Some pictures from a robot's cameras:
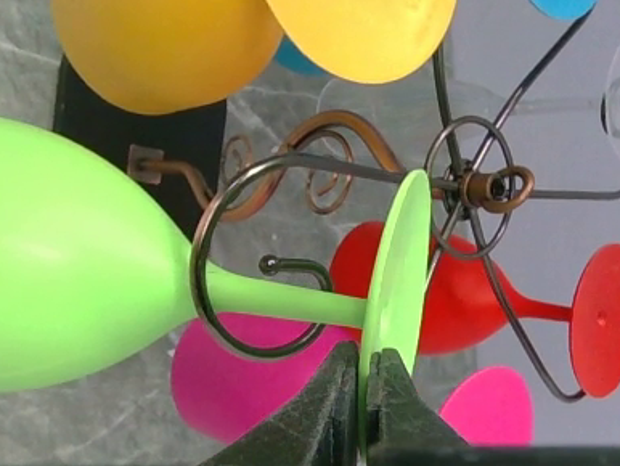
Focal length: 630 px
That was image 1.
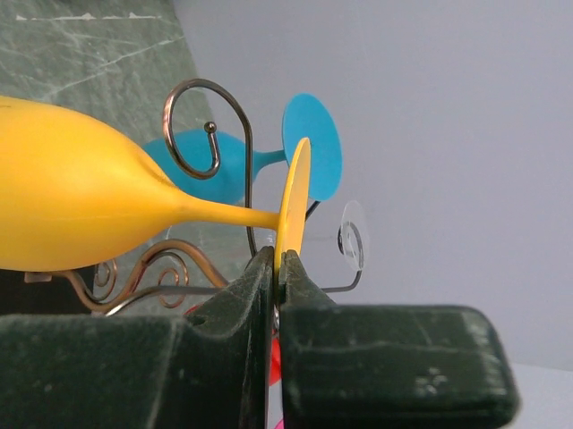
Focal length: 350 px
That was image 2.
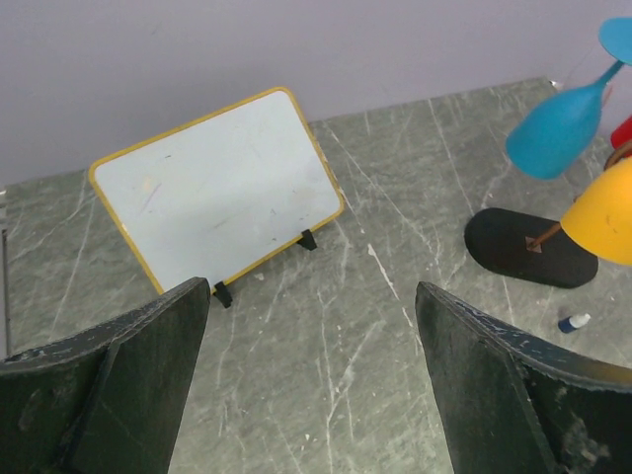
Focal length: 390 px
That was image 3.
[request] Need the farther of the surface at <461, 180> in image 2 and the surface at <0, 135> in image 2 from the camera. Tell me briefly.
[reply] It's the surface at <461, 180> in image 2.
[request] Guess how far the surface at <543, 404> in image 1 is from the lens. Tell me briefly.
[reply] The camera is 0.700 m from the surface at <543, 404> in image 1.
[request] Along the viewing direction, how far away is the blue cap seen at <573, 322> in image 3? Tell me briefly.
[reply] Its depth is about 0.557 m.
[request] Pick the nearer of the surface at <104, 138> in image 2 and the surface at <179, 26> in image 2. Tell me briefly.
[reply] Looks like the surface at <104, 138> in image 2.
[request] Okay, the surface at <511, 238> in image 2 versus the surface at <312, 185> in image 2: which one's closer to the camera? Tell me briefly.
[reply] The surface at <312, 185> in image 2 is closer to the camera.
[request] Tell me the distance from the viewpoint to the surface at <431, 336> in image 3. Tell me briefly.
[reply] 0.132 m or so.
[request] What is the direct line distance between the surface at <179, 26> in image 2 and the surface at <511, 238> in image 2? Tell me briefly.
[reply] My estimate is 0.614 m.
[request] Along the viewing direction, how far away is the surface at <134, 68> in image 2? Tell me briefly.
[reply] It's roughly 0.507 m from the lens.
